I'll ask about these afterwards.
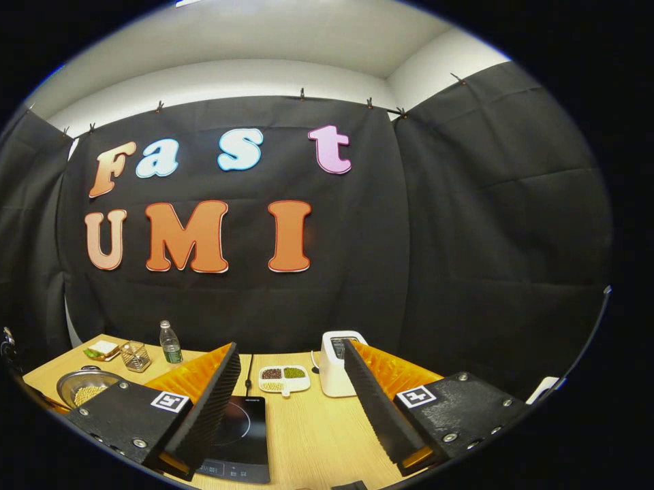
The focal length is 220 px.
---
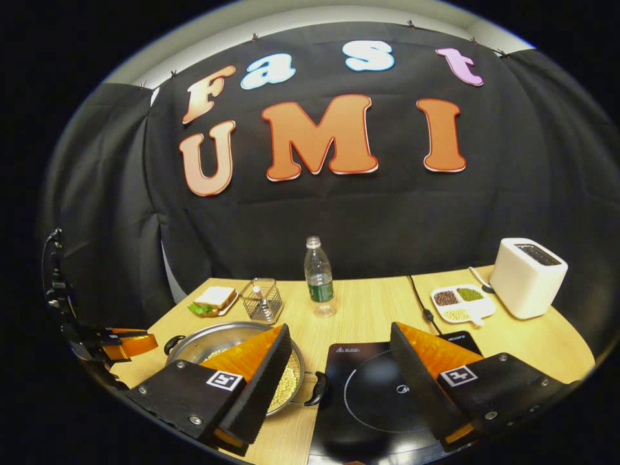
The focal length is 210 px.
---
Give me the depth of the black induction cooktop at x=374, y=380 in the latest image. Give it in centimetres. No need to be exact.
23 cm

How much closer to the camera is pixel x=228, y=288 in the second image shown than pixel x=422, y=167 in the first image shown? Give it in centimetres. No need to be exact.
31 cm

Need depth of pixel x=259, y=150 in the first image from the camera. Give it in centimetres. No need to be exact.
83 cm

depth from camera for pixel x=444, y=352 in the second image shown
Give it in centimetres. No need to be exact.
8 cm

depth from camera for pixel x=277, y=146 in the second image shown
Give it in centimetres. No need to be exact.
65 cm

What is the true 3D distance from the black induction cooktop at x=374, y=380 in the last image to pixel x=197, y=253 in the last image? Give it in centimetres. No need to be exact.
97 cm

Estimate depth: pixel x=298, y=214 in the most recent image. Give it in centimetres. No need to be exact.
72 cm

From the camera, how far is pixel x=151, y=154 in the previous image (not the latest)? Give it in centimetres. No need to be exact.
69 cm

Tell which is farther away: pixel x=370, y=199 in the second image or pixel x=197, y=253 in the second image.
Pixel x=197, y=253 in the second image

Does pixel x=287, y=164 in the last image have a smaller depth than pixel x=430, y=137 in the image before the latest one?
Yep

